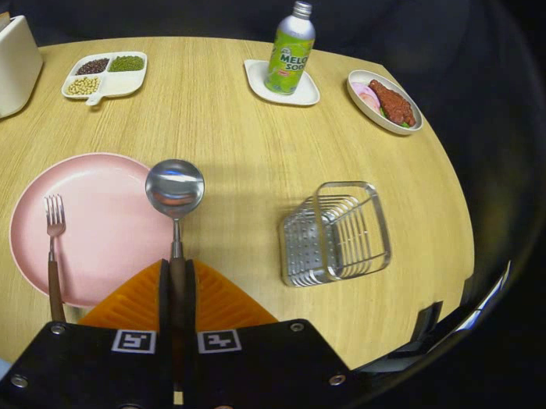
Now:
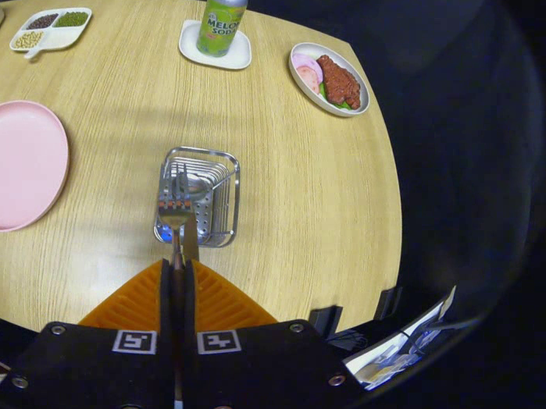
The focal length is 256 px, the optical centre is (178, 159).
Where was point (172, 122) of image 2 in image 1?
[271, 163]
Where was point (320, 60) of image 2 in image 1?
[372, 85]
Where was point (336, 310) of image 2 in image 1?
[436, 306]
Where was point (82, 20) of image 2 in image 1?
[139, 64]
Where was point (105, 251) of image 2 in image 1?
hidden
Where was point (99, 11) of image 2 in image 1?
[152, 55]
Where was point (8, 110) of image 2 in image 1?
[84, 162]
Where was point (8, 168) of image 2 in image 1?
[94, 230]
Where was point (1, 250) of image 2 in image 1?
hidden
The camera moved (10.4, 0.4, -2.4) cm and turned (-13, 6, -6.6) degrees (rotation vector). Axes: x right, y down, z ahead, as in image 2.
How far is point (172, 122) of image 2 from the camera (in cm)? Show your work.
In image 1: (271, 163)
Lens distortion: too large to triangulate
Estimated depth ≈ 36.4 cm
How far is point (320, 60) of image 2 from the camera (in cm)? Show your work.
In image 1: (372, 85)
Lens distortion: too large to triangulate
Estimated depth ≈ 42.5 cm
